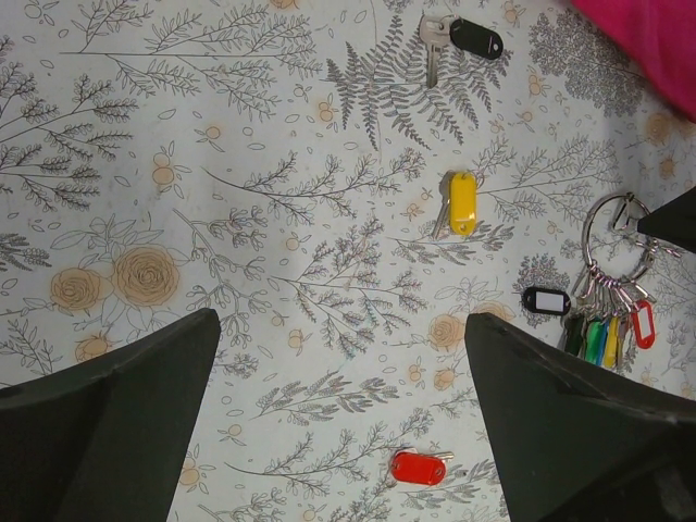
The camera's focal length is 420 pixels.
After mirroring the image top-to-bottom, is the magenta cloth at pixel (654,29) on the left or right side?
A) left
B) right
=> B
If the gripper is at the image centre, which way, left or right, must it move in the image to reach the magenta cloth at pixel (654,29)?
A) left
B) right
=> B
